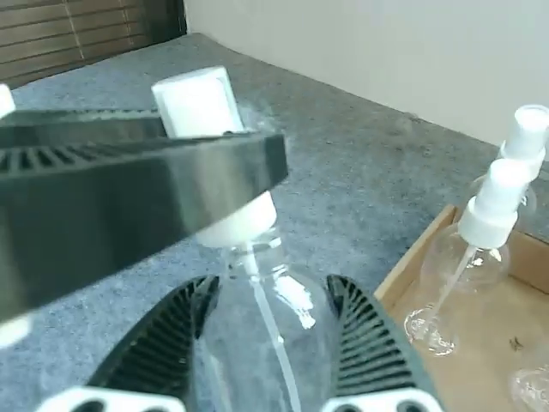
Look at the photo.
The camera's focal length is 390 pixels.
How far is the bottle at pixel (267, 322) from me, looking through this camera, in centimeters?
10.4 centimeters
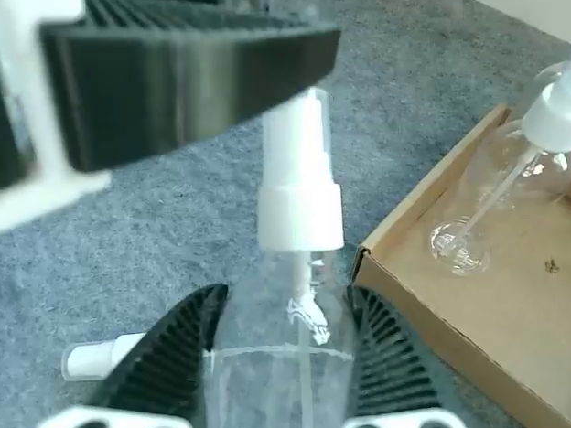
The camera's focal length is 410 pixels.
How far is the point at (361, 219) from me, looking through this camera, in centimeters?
25.6 centimeters
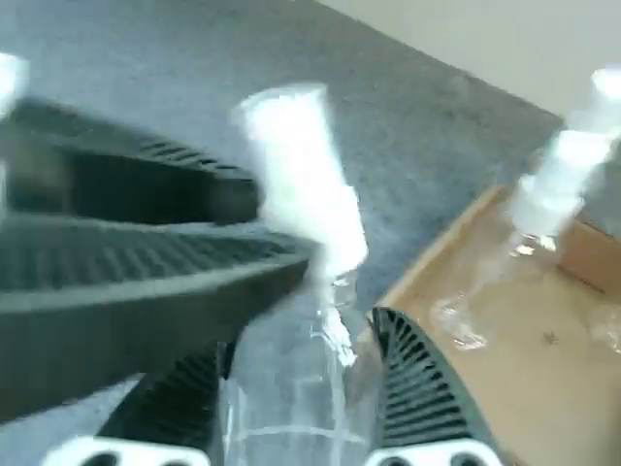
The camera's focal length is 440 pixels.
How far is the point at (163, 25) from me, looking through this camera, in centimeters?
47.4 centimeters
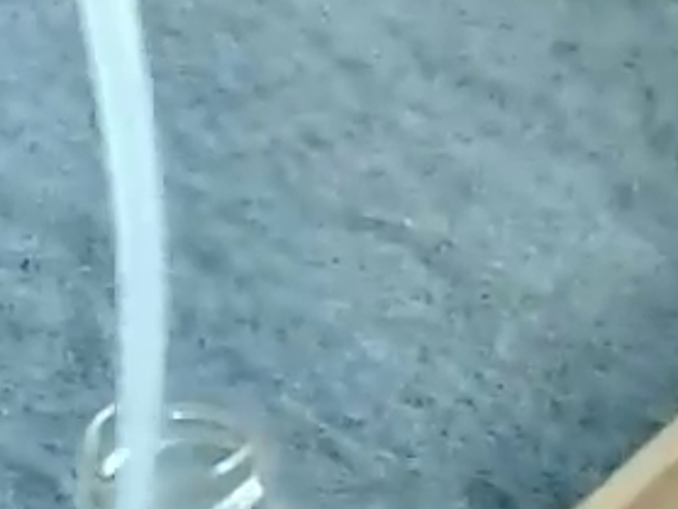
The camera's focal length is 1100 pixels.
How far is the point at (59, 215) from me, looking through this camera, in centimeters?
24.2 centimeters
